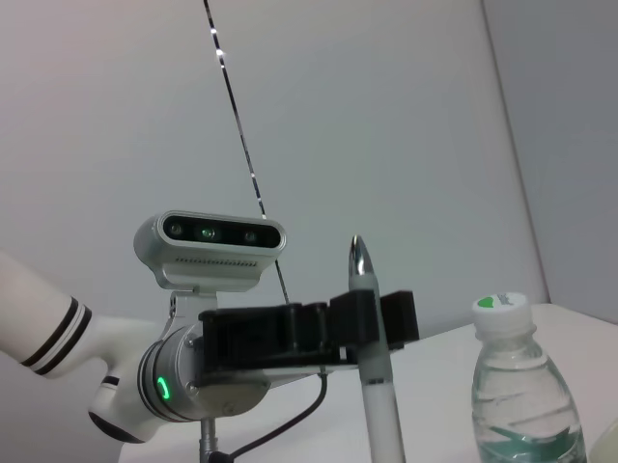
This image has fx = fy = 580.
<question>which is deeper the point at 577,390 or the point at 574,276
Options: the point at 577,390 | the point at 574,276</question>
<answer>the point at 574,276</answer>
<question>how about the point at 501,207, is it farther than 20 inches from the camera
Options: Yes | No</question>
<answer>Yes</answer>
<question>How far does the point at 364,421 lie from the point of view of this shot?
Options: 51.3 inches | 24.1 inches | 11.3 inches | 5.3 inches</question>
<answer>24.1 inches</answer>
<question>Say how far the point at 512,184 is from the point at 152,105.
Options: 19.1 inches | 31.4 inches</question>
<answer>19.1 inches</answer>
